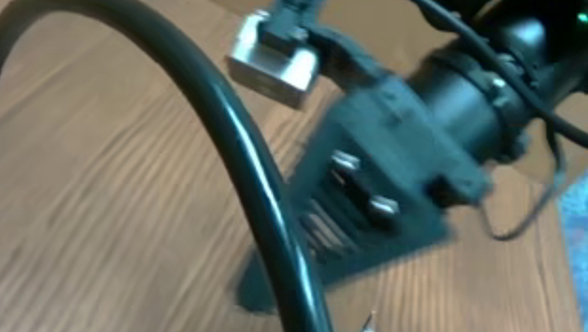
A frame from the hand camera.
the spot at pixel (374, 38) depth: 83.2 centimeters
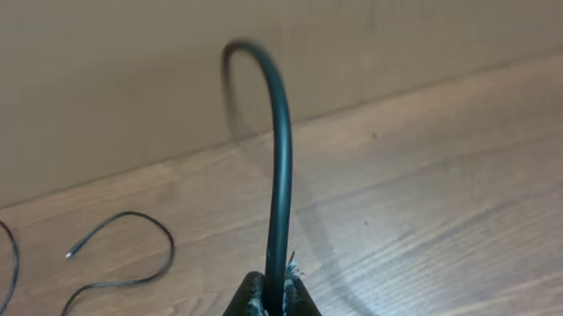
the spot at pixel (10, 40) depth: 44.8 centimeters
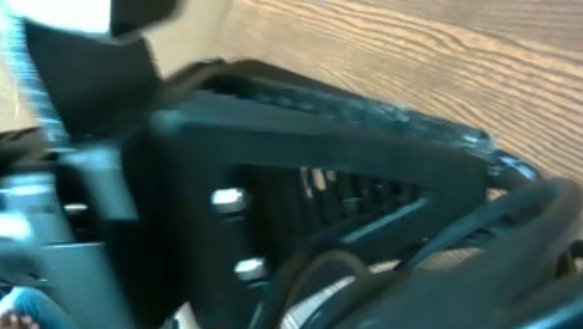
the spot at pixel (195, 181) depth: 14.3 centimeters
